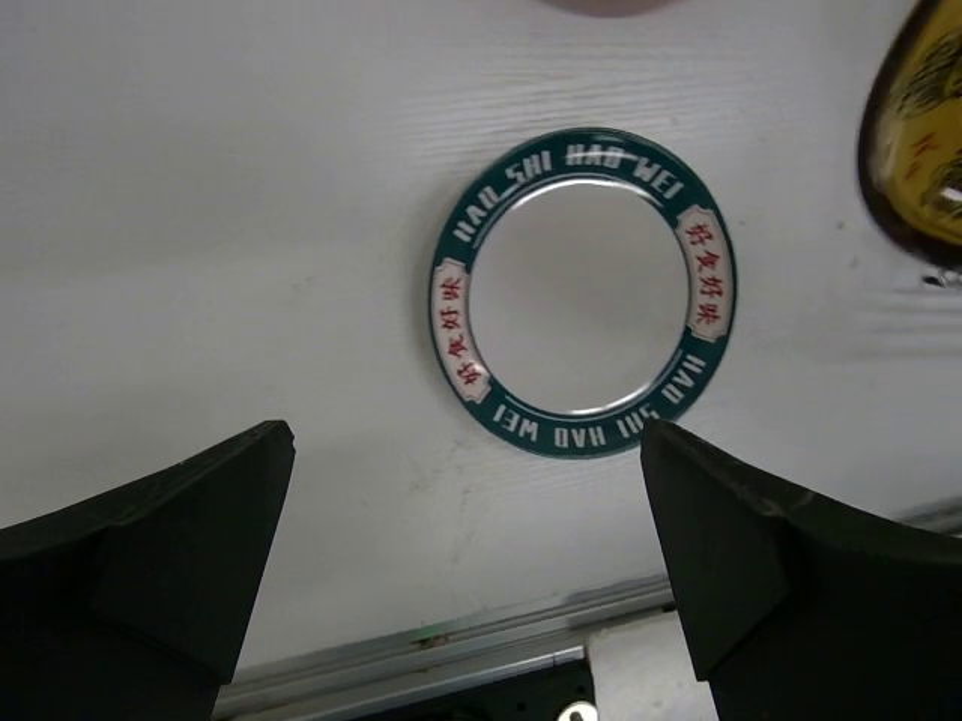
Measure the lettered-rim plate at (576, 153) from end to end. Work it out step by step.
True size ≈ 17.8 cm
Endpoints: (582, 128), (582, 457)
Size in pixels = 457 - 128 = 329 px
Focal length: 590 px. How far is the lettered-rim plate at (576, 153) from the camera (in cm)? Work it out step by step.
Distance from the camera = focal length × true size / size in pixels = 590 × 17.8 / 329 = 31.9 cm
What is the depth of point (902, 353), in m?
0.393
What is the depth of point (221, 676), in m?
0.112
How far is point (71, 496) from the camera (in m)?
0.292
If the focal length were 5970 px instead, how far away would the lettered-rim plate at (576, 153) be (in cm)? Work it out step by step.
Distance from the camera = focal length × true size / size in pixels = 5970 × 17.8 / 329 = 323.0 cm
